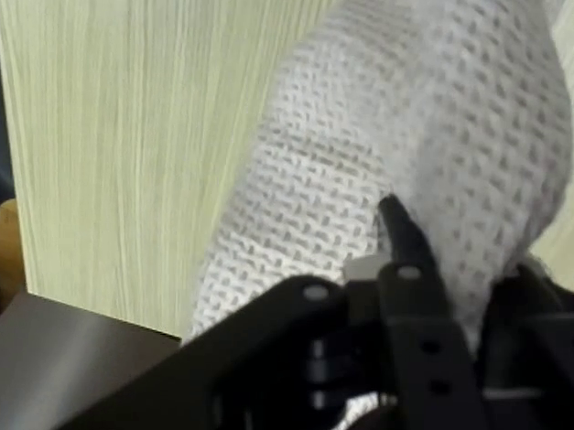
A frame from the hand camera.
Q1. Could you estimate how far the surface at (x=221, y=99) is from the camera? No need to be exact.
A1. Around 48 cm

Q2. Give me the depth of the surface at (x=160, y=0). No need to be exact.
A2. Around 44 cm

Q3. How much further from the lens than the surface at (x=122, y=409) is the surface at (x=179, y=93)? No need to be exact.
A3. Around 39 cm

